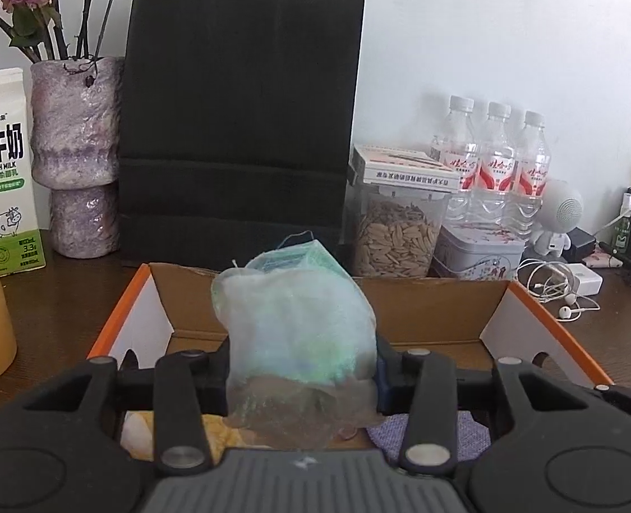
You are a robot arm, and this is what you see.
Of the two, the spot at column 196, row 35 and the spot at column 201, row 462, which one is farther back?
1. the spot at column 201, row 462
2. the spot at column 196, row 35
-> 2
Depth to the spot at column 363, row 50, please.
1. 10.7 centimetres
2. 23.2 centimetres
3. 50.0 centimetres
4. 107.8 centimetres
-> 3
Which is the more faraway one, the spot at column 483, row 287 or the spot at column 579, row 132?
1. the spot at column 579, row 132
2. the spot at column 483, row 287
-> 1
distance camera the spot at column 383, row 35
1. 49.3 centimetres
2. 27.0 centimetres
3. 90.0 centimetres
4. 14.8 centimetres
-> 1
What depth would a depth sensor at the camera report for the spot at column 212, row 183?
1. 44.2 centimetres
2. 73.6 centimetres
-> 1
